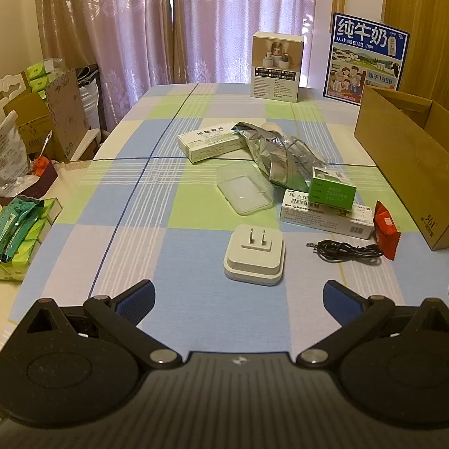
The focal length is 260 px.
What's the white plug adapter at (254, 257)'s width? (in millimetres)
62 mm.
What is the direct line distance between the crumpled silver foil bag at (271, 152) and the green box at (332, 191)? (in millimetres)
123 mm.
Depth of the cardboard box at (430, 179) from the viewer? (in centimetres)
30 cm.
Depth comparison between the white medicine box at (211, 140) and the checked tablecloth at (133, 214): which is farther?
The white medicine box.
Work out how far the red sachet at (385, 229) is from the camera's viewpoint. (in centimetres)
28 cm.
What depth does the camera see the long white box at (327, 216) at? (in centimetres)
31 cm.
